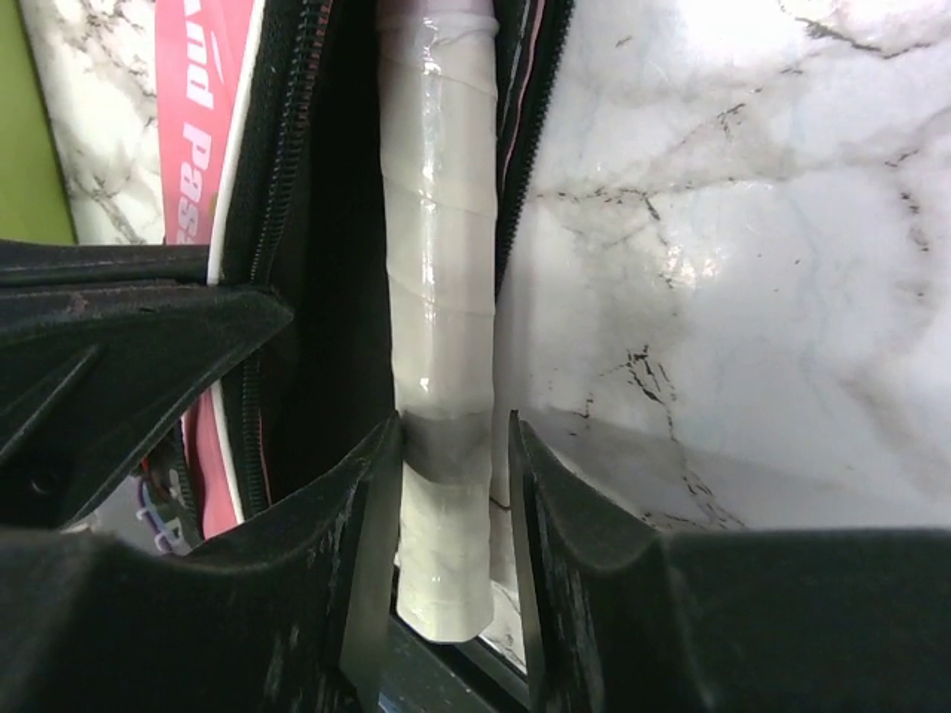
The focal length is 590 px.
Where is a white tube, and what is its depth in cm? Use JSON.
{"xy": [437, 48], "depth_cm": 11.7}
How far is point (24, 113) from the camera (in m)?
0.343
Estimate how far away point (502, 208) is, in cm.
14.0
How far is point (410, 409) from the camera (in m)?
0.145
